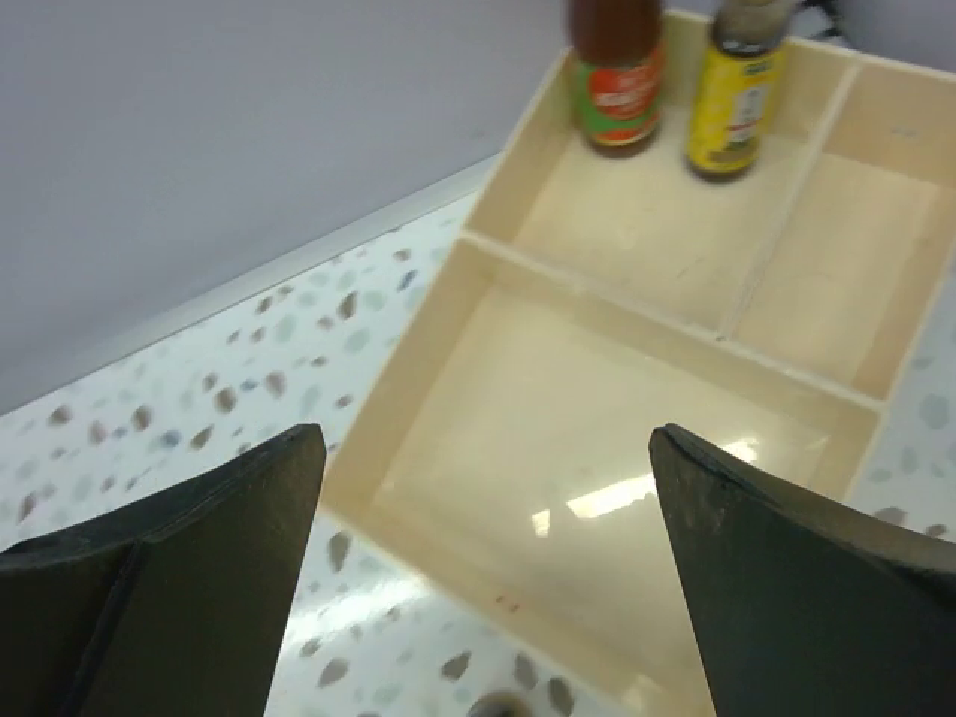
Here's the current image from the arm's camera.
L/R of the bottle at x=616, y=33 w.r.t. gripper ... Right.
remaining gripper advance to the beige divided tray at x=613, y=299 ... 5 inches.
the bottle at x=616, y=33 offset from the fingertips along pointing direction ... 9 inches.
